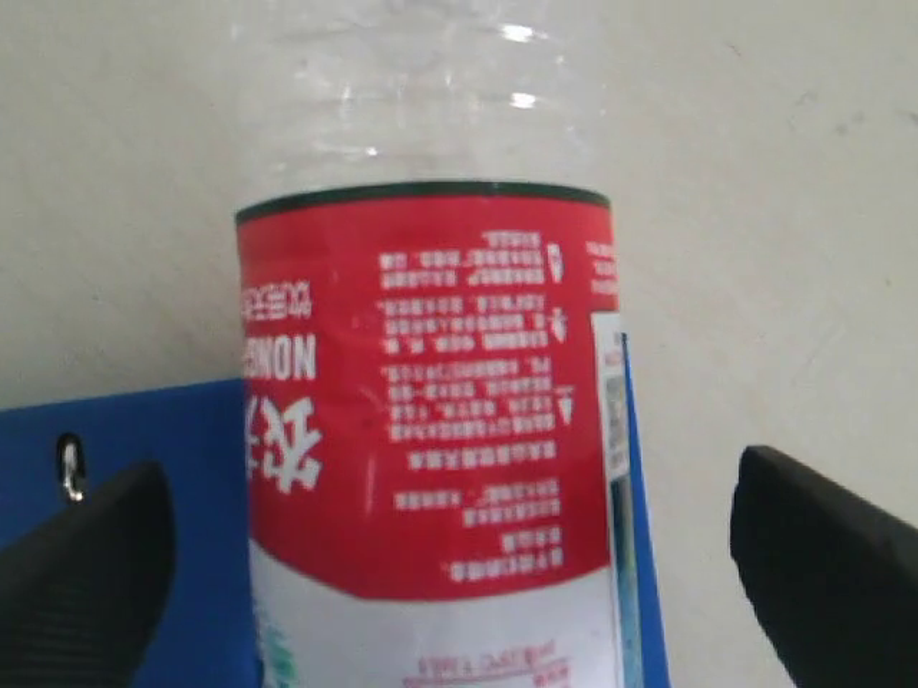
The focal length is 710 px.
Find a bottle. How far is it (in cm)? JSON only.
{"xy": [435, 364], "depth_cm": 9.0}
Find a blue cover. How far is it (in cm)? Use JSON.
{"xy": [187, 429], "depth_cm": 14.1}
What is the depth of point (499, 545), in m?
0.090
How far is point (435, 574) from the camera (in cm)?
8.9
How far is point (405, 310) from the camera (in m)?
0.090
